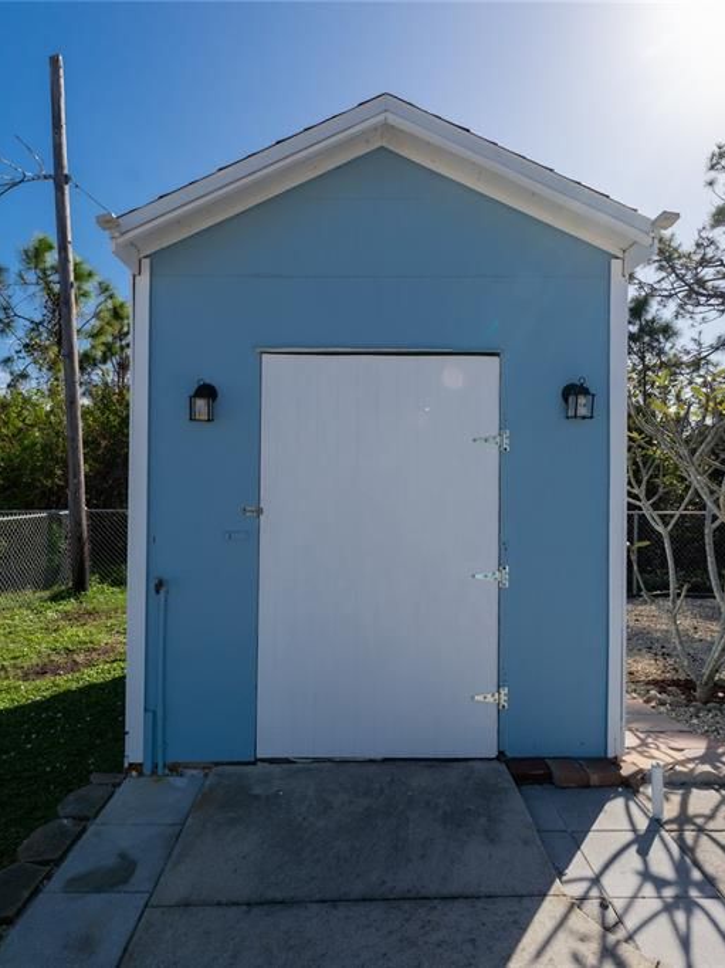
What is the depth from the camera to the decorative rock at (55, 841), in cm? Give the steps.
Opposite edges: (16, 860), (84, 823)
Physical size across the line of sight ≈ 34.6 cm
Size in pixels = √((84 − 16)² + (860 − 823)²) = 77 px
Focal length ≈ 570 px
Distance = focal length × physical size / size in pixels = 570 × 34.6 / 77 = 256.1 cm
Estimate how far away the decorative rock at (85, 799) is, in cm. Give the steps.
Opposite edges: (58, 816), (113, 787)
Physical size across the line of sight ≈ 32.0 cm
Size in pixels = √((113 − 58)² + (816 − 787)²) = 62 px
Distance = focal length × physical size / size in pixels = 570 × 32.0 / 62 = 294.2 cm
